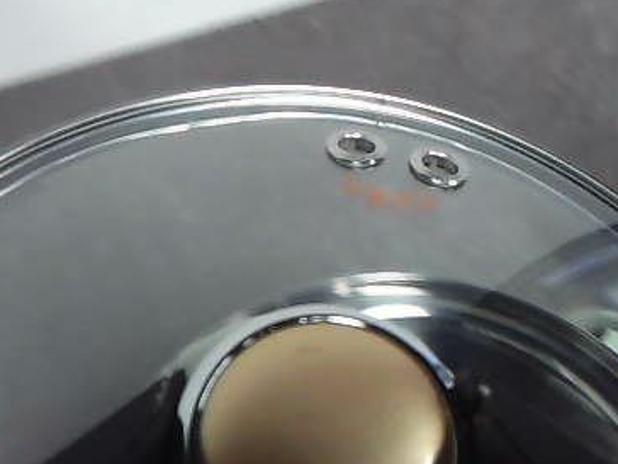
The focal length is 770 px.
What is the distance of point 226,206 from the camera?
184mm

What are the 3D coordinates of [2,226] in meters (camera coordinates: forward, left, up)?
(0.178, 0.070, 0.001)

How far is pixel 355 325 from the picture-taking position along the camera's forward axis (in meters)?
0.117

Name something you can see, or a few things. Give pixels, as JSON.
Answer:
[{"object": "glass lid", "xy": [275, 269]}]

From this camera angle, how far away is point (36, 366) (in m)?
0.159

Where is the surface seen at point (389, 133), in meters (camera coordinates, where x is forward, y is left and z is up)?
(0.201, -0.021, 0.026)

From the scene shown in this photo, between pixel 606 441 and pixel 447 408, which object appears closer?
pixel 447 408

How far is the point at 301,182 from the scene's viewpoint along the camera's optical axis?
0.189m

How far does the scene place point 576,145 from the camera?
2.115 ft

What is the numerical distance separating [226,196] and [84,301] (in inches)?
1.63

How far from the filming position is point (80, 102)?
69.7 centimetres

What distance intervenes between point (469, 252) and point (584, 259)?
28 mm

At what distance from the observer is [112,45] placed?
2.370ft

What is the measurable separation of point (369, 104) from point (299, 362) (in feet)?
0.354

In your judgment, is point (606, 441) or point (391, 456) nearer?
point (391, 456)

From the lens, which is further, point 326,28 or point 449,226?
point 326,28

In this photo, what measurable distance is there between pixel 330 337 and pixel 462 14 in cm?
73.4

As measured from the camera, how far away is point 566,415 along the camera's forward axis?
16.0cm
